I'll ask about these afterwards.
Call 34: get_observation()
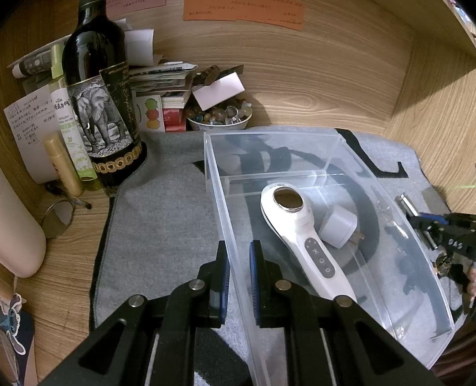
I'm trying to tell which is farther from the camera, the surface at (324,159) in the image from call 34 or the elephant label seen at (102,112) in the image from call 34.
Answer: The surface at (324,159) in the image from call 34
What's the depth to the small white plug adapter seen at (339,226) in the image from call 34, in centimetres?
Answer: Roughly 17.2 cm
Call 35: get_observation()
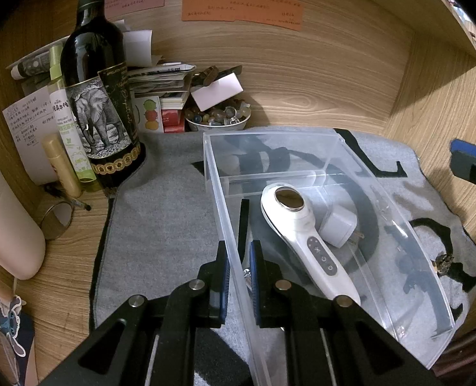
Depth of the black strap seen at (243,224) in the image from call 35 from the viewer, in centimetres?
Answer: Roughly 20.0 cm
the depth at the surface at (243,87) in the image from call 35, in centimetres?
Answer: Roughly 33.1 cm
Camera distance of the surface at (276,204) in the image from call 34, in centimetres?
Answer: Roughly 17.5 cm
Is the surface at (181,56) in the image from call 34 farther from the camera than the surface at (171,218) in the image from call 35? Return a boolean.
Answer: True
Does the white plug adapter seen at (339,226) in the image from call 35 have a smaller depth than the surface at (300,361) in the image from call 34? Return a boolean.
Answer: False
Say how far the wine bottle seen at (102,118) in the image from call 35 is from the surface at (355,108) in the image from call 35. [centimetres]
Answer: Roughly 49.4 cm
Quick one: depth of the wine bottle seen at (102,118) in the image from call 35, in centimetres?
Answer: Roughly 14.5 cm
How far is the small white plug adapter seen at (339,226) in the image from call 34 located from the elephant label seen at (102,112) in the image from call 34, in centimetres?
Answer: Roughly 25.1 cm
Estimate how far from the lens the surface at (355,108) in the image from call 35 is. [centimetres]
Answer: Roughly 38.4 cm
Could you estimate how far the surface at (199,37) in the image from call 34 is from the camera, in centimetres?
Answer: Roughly 25.1 cm
